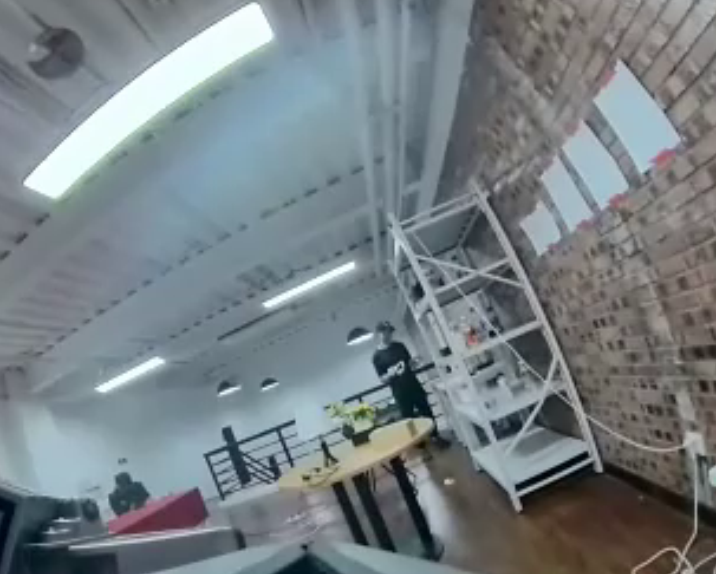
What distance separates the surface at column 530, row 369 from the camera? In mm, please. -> 2515 mm.
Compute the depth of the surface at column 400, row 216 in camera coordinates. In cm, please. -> 381.3 cm.
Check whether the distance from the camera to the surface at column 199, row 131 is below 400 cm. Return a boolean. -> True
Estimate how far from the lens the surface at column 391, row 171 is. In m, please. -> 2.931 m.
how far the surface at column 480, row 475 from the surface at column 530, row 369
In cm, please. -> 90.0 cm.
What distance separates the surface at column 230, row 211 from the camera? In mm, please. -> 3072 mm.
